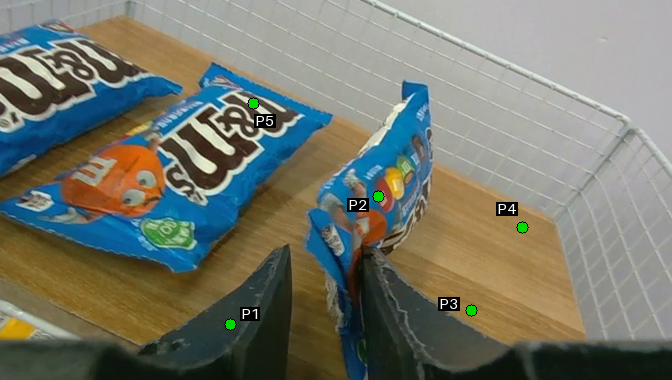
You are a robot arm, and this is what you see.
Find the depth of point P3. 19.7 centimeters
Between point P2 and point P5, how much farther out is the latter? 6.4 centimeters
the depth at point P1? 8.4 centimeters
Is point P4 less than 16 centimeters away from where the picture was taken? no
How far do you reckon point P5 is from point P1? 12.9 centimeters
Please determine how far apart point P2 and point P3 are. 9.1 centimeters
